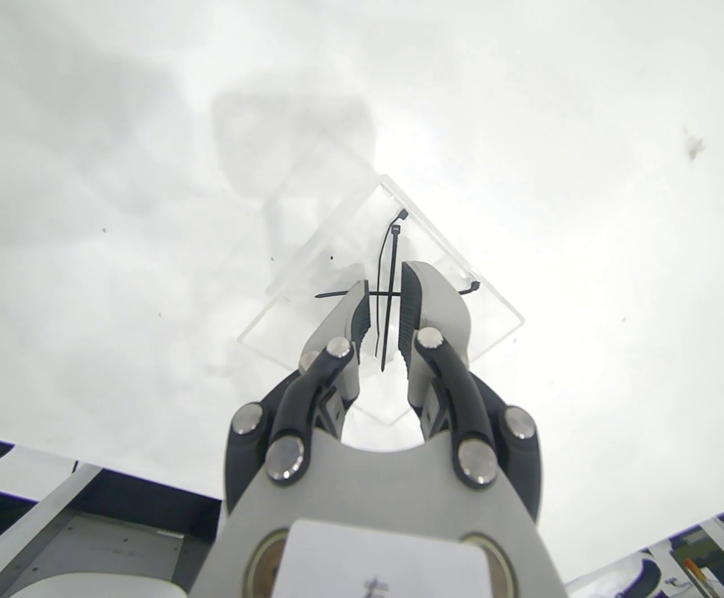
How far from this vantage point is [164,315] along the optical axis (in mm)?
144

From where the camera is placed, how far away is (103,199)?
117 millimetres

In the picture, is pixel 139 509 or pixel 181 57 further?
pixel 139 509

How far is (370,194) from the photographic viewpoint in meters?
0.128

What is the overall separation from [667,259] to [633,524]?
15.62 inches

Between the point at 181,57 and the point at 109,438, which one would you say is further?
the point at 109,438

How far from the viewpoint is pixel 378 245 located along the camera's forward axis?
0.139 metres

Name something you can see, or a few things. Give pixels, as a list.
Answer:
- clear square plastic plate (479, 321)

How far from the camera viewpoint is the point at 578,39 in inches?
4.33

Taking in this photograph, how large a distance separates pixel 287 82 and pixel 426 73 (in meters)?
0.060

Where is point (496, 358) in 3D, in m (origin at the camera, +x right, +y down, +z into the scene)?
(0.083, 0.057, 0.183)

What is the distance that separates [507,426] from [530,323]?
12.7 centimetres

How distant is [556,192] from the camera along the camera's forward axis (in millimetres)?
137

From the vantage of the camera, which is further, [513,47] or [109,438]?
[109,438]

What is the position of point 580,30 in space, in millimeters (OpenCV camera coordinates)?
(85, -108, 109)

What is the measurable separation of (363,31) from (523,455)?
15.5cm

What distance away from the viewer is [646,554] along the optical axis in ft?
4.202

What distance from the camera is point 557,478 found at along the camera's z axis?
259mm
